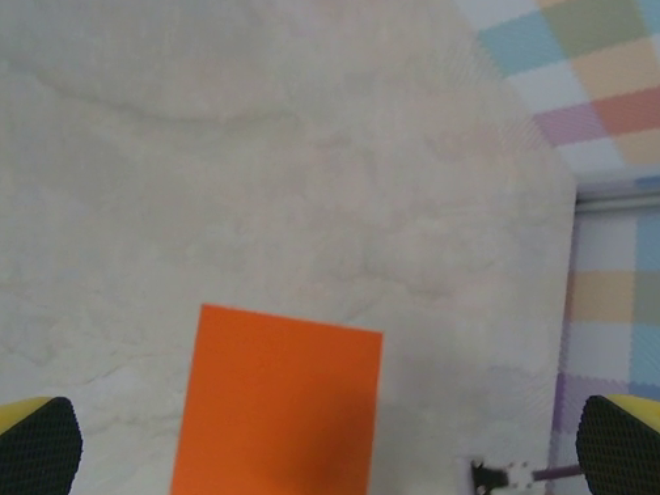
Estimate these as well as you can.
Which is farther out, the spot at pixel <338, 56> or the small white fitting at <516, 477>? The spot at pixel <338, 56>.
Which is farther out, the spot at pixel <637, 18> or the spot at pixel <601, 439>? The spot at pixel <637, 18>.
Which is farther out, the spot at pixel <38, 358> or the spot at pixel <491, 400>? The spot at pixel <491, 400>.
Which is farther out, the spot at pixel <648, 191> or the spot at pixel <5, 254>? The spot at pixel <648, 191>.
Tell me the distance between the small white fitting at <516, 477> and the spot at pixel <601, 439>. 32.4 centimetres.
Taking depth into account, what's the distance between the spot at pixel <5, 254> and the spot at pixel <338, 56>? 29.5 centimetres.
